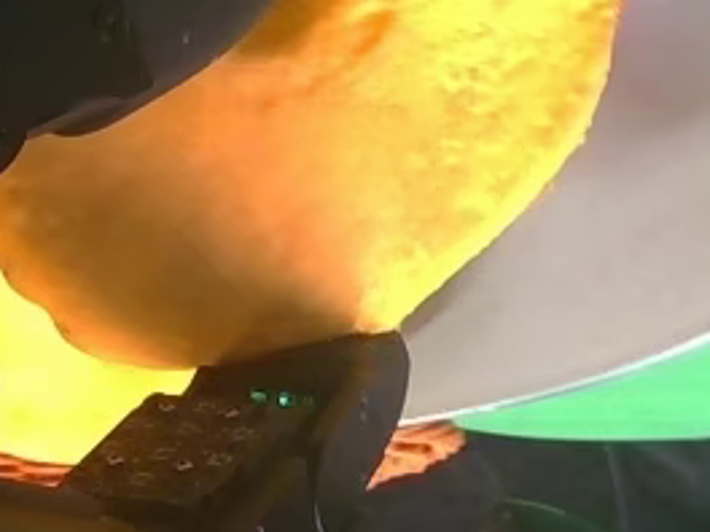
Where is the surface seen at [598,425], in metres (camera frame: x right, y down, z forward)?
(0.151, 0.101, 0.691)

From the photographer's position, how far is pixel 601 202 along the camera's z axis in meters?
0.20

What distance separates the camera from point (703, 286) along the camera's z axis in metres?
0.17

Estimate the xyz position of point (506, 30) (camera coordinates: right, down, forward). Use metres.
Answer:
(0.018, -0.028, 0.130)

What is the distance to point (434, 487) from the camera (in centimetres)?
97.8

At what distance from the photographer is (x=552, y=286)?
8.09 inches

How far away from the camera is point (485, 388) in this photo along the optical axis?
0.21 m

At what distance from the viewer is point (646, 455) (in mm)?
1057

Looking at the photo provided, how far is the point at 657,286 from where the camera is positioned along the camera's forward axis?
0.19 m

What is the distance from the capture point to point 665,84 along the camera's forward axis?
0.572 feet

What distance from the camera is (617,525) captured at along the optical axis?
1024mm
